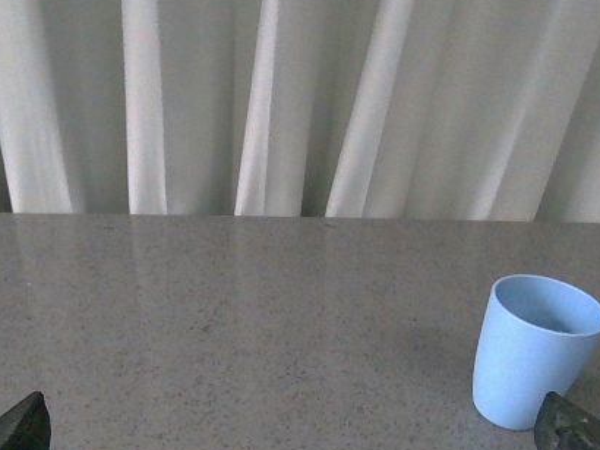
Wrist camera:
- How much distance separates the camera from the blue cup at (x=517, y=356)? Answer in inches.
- 15.8 inches
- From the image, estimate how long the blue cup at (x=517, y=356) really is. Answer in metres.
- 0.117 metres
